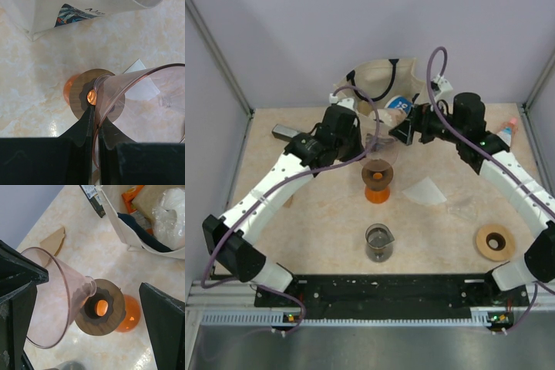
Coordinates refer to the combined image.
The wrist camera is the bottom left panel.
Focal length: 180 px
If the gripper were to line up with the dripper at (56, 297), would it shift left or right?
left

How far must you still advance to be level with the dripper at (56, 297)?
about 4.9 centimeters

